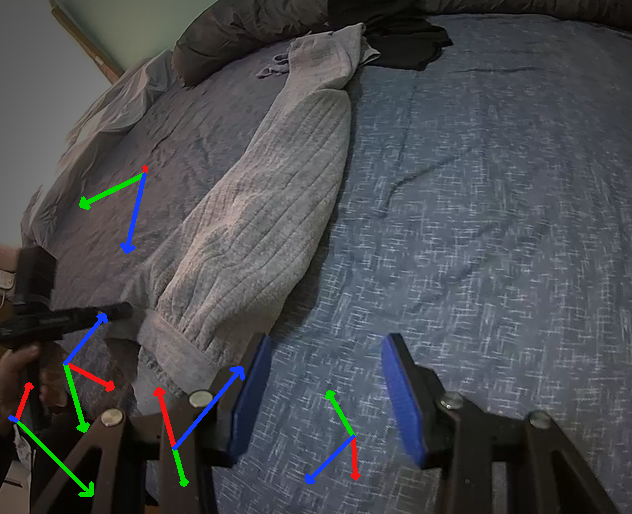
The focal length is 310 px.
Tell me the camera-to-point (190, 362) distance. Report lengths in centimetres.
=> 24.9 cm.
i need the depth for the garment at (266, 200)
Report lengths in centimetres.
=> 31.9 cm.
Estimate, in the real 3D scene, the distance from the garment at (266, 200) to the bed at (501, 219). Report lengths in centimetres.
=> 24.1 cm.
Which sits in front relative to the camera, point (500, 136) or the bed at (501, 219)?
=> The bed at (501, 219).
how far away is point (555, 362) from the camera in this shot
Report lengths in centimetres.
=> 17.5 cm.
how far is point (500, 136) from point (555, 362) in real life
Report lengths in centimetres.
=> 27.1 cm.
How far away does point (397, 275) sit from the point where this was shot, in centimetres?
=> 28.1 cm.
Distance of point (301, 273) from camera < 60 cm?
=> Yes.
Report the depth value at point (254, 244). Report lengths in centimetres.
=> 29.1 cm.
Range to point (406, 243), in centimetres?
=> 29.3 cm.
